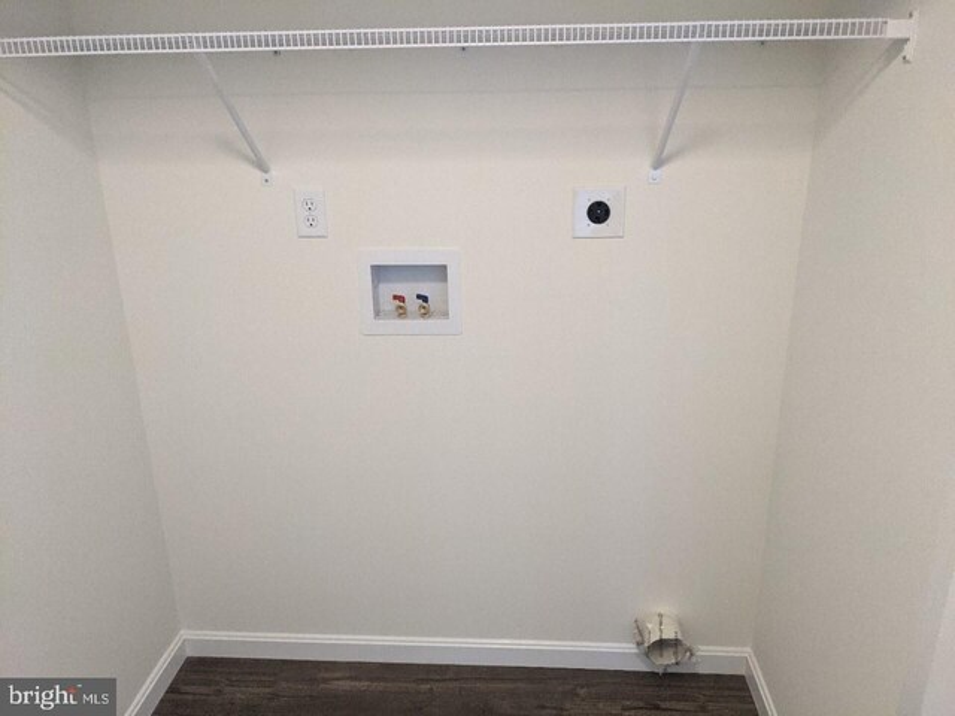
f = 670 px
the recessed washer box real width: 21 centimeters
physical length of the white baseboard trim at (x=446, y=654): 160 centimeters
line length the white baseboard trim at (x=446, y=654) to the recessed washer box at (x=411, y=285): 106 centimeters
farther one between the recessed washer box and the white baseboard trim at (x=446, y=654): the white baseboard trim
